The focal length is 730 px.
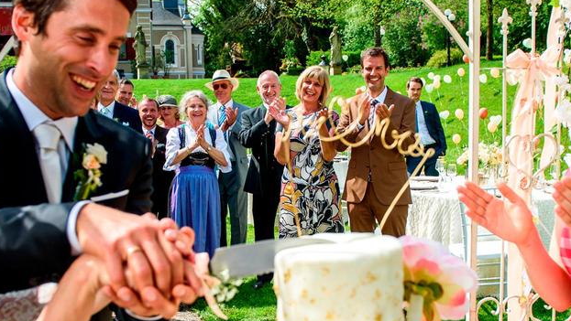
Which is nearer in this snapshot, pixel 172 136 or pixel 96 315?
pixel 96 315

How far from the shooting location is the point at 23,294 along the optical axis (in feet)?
6.18

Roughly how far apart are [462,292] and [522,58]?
2237 mm

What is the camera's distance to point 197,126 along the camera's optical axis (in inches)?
309

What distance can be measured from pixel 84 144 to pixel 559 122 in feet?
8.12

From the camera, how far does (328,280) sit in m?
1.60

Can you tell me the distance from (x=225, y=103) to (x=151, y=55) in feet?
119

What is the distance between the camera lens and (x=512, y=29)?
100 ft

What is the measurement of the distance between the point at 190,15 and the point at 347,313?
193ft

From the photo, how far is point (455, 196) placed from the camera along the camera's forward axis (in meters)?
7.27

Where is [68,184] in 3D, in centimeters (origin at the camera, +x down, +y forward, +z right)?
(7, 208, -62)

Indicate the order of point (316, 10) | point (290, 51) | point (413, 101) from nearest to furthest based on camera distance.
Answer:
point (413, 101) < point (316, 10) < point (290, 51)

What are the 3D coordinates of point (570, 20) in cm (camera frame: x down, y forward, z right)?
(-69, 364, 141)

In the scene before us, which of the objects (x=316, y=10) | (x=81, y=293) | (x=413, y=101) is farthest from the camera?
(x=316, y=10)

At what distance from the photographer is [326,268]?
5.26 feet

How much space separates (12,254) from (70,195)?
60 centimetres

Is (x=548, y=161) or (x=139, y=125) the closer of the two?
(x=548, y=161)

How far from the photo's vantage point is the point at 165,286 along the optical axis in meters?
1.38

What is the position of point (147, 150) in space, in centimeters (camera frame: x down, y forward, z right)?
(-3, 234, -44)

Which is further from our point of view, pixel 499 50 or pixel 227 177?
pixel 499 50

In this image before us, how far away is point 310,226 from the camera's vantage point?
22.2ft

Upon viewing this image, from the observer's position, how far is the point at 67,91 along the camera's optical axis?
2.02 m

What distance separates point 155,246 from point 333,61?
1173 inches
